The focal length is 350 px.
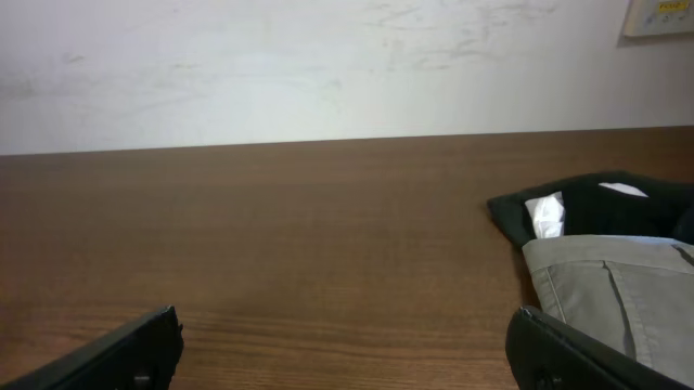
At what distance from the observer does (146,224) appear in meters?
0.462

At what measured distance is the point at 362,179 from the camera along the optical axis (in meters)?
0.516

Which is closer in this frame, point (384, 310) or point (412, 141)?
point (384, 310)

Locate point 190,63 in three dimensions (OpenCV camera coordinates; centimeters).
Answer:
(-26.6, -22.6, 60.5)

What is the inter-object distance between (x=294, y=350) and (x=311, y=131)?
0.439m

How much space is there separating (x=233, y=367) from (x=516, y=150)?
499 mm

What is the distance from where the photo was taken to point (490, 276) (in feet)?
1.092

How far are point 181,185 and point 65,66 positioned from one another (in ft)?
1.101

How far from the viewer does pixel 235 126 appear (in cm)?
65.6

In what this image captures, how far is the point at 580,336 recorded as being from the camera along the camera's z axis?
0.237ft

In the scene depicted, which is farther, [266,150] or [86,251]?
[266,150]

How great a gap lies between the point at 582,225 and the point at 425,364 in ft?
0.756

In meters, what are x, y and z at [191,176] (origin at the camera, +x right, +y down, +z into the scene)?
(-0.249, -0.029, 0.574)

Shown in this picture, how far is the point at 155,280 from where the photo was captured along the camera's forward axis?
0.368 meters

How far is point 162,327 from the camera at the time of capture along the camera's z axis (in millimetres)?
85

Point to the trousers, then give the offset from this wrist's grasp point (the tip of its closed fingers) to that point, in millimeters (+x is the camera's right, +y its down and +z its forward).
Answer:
(618,287), offset (205, 35, 165)

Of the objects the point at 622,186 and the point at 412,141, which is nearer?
the point at 622,186

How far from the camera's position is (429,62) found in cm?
57.8
